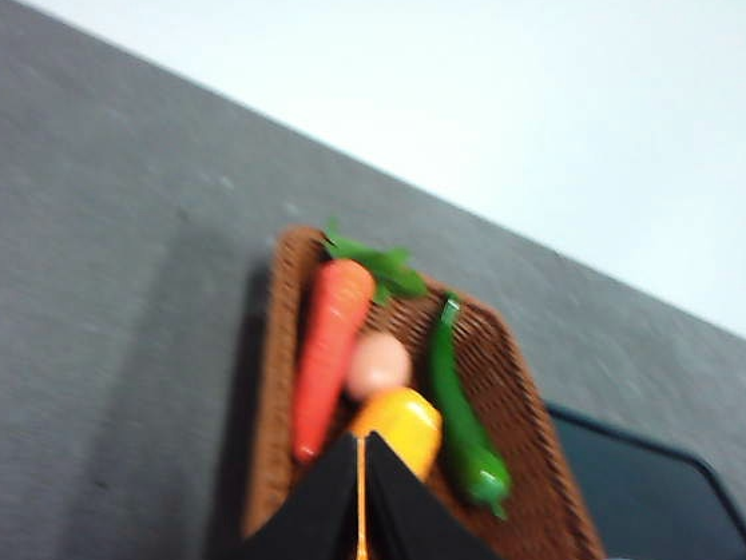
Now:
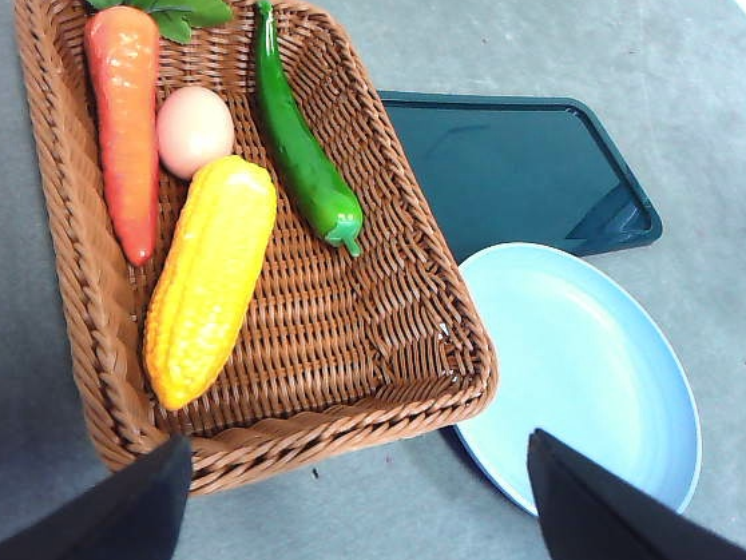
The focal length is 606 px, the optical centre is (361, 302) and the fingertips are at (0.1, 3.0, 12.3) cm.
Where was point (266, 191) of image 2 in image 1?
[433, 427]
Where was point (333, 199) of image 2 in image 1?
[483, 458]
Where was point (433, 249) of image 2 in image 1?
[584, 534]
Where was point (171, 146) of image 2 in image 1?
[353, 372]
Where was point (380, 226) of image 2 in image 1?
[527, 499]
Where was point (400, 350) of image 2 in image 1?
out of view
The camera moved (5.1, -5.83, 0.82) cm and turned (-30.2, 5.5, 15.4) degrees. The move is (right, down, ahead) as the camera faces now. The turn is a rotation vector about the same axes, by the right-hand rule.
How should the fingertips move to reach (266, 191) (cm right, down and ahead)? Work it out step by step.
Same point in image 1: (433, 427)
Lens distortion: small
Without the rotation = (433, 427) rotated by (30.2, -5.5, -15.4) degrees = (362, 86)
Parallax in y = 86 - 191 = -105 px
Pixels from centre = 86 - 302 = -216 px
Depth = (focal length * move down - pixels from centre * move ahead) / parallax = (606 * (-5.83) - (-216) * 0.82) / (-105) = (-3532.98 - (-177.12)) / (-105) = -3355.86 / (-105) = 32.0 cm
Right of the camera = (x - centre x) * depth / focal length = (266 - 361) * 32.0 / 606 = -5.0 cm
Down from the camera = (y - centre y) * depth / focal length = (191 - 302) * 32.0 / 606 = -5.9 cm
From the fingertips = (right, down, depth) - fingertips = (-5.0, -5.9, 32.0) - (0.1, 3.0, 12.3) = (-5.1, -8.9, 19.7) cm
Would closing now pinch that exact spot? no
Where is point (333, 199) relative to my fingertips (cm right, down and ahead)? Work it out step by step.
Same point in image 1: (483, 458)
Lens distortion: small
Without the rotation = (483, 458) rotated by (30.2, -5.5, -15.4) degrees = (418, 104)
Parallax in y = 104 - 199 = -95 px
Pixels from centre = 104 - 302 = -198 px
Depth = (focal length * move down - pixels from centre * move ahead) / parallax = (606 * (-5.83) - (-198) * 0.82) / (-95) = (-3532.98 - (-162.36)) / (-95) = -3370.62 / (-95) = 35.5 cm
Right of the camera = (x - centre x) * depth / focal length = (333 - 361) * 35.5 / 606 = -1.6 cm
Down from the camera = (y - centre y) * depth / focal length = (199 - 302) * 35.5 / 606 = -6.0 cm
From the fingertips = (right, down, depth) - fingertips = (-1.6, -6.0, 35.5) - (0.1, 3.0, 12.3) = (-1.7, -9.0, 23.2) cm
Would closing now pinch that exact spot? no
